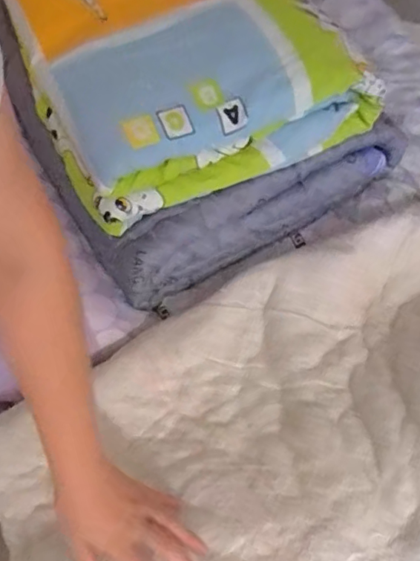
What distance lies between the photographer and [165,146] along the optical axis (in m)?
0.619

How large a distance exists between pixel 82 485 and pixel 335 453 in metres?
0.293

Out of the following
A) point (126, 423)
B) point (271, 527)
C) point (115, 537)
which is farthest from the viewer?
point (126, 423)

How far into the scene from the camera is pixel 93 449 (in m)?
0.489

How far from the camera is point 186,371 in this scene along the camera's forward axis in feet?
2.313

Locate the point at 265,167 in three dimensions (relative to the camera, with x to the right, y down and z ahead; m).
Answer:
(0.071, -0.145, 0.683)

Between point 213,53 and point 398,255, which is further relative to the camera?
point 398,255

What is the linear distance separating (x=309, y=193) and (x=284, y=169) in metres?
0.070

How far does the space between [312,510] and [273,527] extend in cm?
4.6

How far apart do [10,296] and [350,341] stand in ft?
1.617

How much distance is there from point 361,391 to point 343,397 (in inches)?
0.93

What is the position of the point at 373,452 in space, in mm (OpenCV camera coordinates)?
(185, 195, 612)

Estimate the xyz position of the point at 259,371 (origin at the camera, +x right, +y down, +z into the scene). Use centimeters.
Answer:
(6.5, 12.1, 70.9)

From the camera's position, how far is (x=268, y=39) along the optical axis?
2.195ft

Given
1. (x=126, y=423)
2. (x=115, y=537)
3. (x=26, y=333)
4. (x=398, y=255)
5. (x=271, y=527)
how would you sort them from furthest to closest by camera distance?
1. (x=398, y=255)
2. (x=126, y=423)
3. (x=271, y=527)
4. (x=115, y=537)
5. (x=26, y=333)

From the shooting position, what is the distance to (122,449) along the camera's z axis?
642 mm

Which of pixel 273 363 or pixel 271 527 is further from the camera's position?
pixel 273 363

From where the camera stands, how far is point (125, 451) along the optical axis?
642mm

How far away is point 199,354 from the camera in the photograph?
0.718 meters

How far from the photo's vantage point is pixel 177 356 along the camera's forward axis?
2.337ft

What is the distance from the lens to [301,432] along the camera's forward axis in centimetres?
64.3

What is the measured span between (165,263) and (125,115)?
0.191 m

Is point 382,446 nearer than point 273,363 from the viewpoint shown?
Yes
